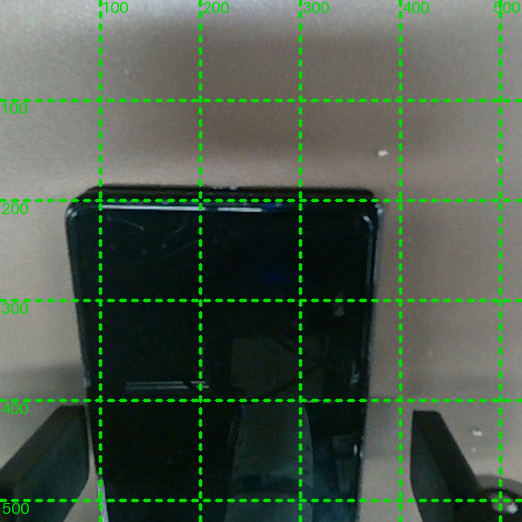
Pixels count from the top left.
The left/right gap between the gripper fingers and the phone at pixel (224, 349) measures 0.006 metres to the left.
